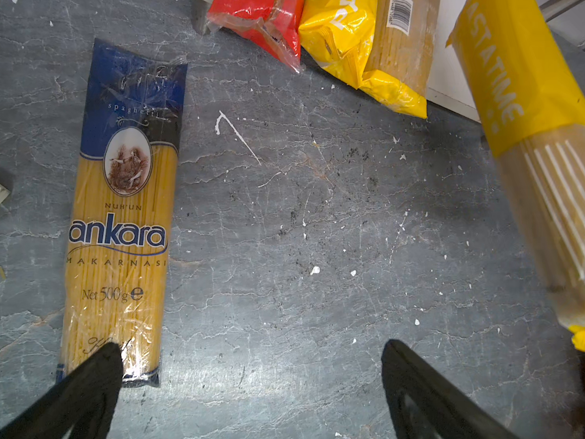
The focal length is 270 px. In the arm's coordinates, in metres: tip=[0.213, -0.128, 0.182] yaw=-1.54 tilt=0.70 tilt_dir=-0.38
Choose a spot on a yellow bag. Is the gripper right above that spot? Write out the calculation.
Yellow bag: pixel (337, 29)
Going straight down, the gripper lands at: (193, 297)
Error right in the image ≈ 0.090 m
Error up in the image ≈ 0.198 m
Image right, in the arm's axes = (cos(yaw), sin(yaw)) = (cos(-1.54), sin(-1.54)) = (0.031, -1.000)
Image up, in the arm's axes = (-sin(yaw), cos(yaw)) = (1.000, 0.031)
Move = error right × image right + error up × image up = 0.090 × (0.031, -1.000) + 0.198 × (1.000, 0.031) = (0.201, -0.084) m
New position = tip + move = (0.213, -0.128) + (0.201, -0.084) = (0.414, -0.212) m
Distance to move = √(0.201² + (-0.084)²) = 0.218 m
Lined up (within 0.02 m)? 0.218 ≥ 0.02, so no
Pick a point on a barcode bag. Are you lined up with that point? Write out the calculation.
Barcode bag: pixel (397, 70)
Going straight down, the gripper lands at: (193, 297)
Error right in the image ≈ 0.168 m
Error up in the image ≈ 0.194 m
Image right, in the arm's axes = (cos(yaw), sin(yaw)) = (cos(-1.54), sin(-1.54)) = (0.031, -1.000)
Image up, in the arm's axes = (-sin(yaw), cos(yaw)) = (1.000, 0.031)
Move = error right × image right + error up × image up = 0.168 × (0.031, -1.000) + 0.194 × (1.000, 0.031) = (0.199, -0.162) m
New position = tip + move = (0.213, -0.128) + (0.199, -0.162) = (0.412, -0.290) m
Distance to move = √(0.199² + (-0.162)²) = 0.257 m
Lined up (within 0.02 m)? 0.257 ≥ 0.02, so no
